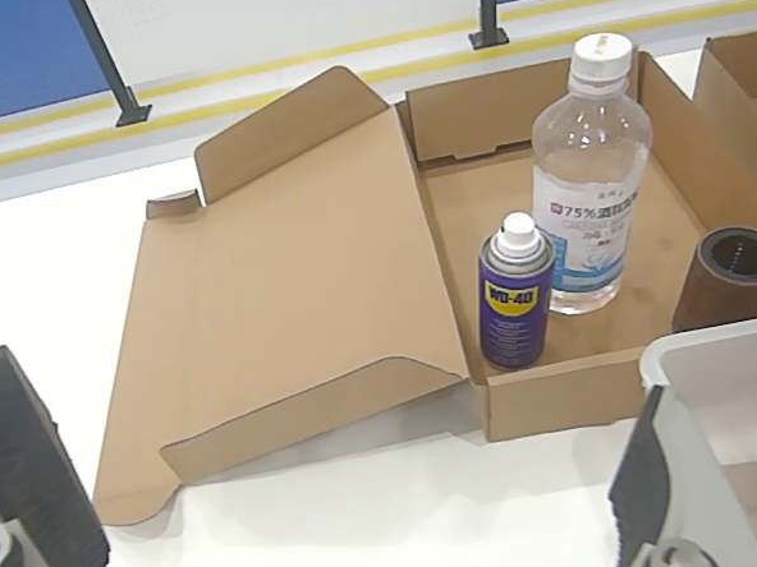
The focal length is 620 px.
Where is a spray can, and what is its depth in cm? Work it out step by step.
Pixel: (513, 295)
Opposite edges: (480, 292), (550, 292)
Apparent size = 550 − 480 = 70 px
Real size ≈ 4.1 cm
Depth = focal length × real size ÷ apparent size = 620 × 4.1 ÷ 70 = 36.3 cm
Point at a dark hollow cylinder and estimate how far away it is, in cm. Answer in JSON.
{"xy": [735, 280], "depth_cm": 34.7}
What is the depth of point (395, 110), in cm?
53.8
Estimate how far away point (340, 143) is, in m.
0.546
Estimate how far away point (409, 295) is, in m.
0.401
